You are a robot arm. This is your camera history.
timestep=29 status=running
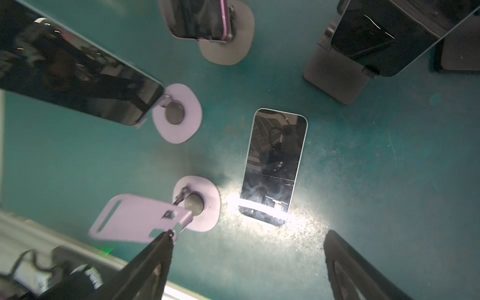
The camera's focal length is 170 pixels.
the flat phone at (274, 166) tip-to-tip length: 147 mm
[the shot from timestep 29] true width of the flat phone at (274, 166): 71 mm
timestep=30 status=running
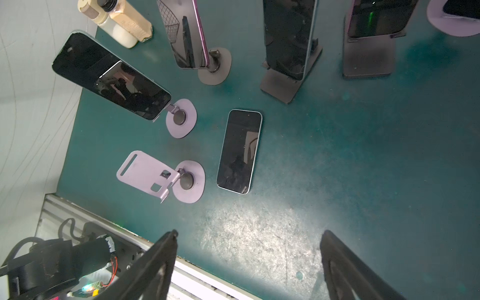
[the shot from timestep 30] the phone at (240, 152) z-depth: 321 mm
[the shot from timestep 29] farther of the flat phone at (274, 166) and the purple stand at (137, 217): the flat phone
